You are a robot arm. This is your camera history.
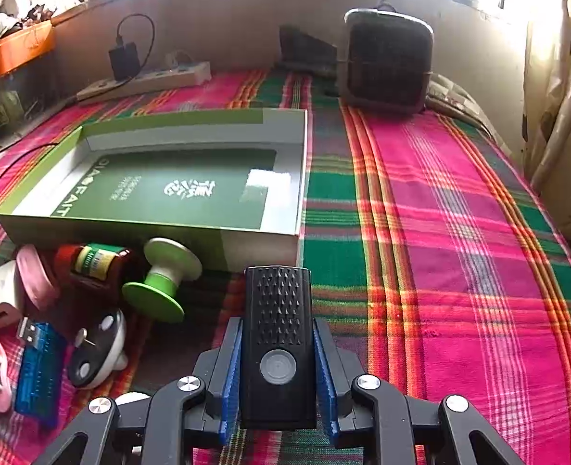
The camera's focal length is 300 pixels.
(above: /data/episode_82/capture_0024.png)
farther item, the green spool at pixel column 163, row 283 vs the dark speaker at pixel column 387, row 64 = The dark speaker
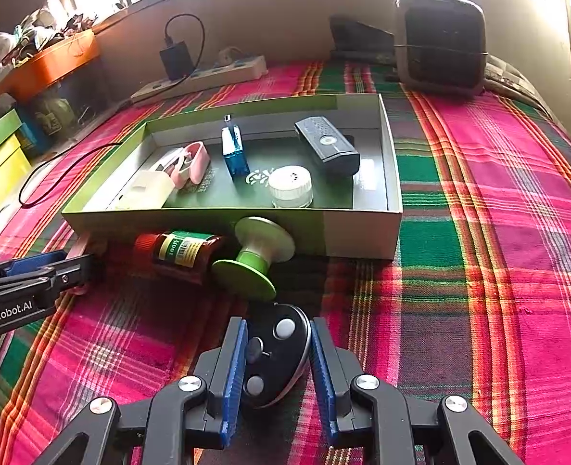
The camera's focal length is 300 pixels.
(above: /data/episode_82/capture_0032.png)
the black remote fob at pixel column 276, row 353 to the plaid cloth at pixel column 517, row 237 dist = 16.2 cm
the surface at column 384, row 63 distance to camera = 40.8 cm
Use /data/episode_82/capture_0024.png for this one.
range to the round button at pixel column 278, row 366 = 9.5 cm
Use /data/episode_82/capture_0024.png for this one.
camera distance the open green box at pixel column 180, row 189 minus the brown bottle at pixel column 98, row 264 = 8.8 cm
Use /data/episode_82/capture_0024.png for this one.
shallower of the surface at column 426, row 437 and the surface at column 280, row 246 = The surface at column 426, row 437
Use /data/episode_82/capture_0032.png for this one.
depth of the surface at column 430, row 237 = 15.9 cm
